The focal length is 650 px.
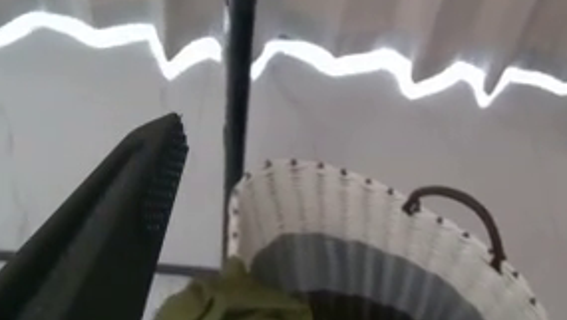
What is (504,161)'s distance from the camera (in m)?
1.458

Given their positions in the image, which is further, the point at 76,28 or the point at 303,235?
the point at 76,28

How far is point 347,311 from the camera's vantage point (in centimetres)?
106.9

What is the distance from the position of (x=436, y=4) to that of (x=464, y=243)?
0.761 meters

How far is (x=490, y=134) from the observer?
1503 mm

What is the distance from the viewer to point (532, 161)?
1.465 meters

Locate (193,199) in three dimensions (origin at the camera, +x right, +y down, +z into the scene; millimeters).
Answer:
(-175, 79, 1333)

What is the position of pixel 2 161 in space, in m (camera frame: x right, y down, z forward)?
(-0.546, 0.003, 1.358)

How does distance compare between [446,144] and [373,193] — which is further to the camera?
[446,144]

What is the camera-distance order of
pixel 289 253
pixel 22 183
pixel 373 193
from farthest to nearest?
pixel 22 183
pixel 289 253
pixel 373 193

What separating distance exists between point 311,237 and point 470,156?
647 mm

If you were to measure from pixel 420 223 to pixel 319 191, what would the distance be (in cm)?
14.8

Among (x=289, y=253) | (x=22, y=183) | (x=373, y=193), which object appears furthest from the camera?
(x=22, y=183)

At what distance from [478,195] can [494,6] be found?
43.2 cm

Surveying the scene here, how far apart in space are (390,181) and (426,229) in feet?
1.888

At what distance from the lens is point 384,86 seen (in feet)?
5.128

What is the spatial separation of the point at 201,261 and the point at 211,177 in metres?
0.191

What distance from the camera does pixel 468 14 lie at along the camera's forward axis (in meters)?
1.431

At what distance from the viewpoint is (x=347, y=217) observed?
905mm

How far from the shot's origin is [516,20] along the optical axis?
1.415 meters

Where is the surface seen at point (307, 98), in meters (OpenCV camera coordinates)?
(0.059, -0.145, 1.519)

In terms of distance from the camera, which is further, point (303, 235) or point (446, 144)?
point (446, 144)

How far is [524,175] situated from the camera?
4.720 feet
